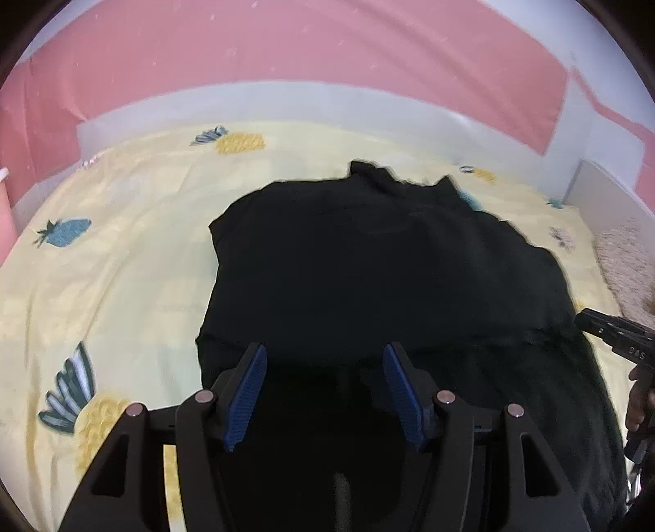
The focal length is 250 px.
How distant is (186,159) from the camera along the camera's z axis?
0.412 meters

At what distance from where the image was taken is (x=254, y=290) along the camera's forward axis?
0.181 meters

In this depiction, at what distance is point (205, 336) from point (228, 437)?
0.113 metres

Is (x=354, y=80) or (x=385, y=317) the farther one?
(x=354, y=80)

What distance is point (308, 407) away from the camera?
0.462 feet

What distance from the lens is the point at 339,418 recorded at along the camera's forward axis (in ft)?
0.454

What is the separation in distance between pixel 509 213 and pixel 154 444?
2.437 ft

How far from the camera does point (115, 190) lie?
32.7cm

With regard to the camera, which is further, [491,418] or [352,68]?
[352,68]

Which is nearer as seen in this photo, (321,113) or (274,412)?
(274,412)

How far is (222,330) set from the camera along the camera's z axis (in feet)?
0.531

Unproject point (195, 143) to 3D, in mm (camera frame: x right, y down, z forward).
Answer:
(-290, -317, 453)

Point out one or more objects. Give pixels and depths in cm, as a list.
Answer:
- black garment [385,270]: 19.8 cm
- sheet [123,253]: 24.1 cm

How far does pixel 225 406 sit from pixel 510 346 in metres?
0.252

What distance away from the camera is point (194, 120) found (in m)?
0.497

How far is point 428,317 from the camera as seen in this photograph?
0.603 feet

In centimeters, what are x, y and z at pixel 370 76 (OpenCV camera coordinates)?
(11.7, -52.4, 47.2)

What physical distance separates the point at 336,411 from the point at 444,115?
77.0 cm
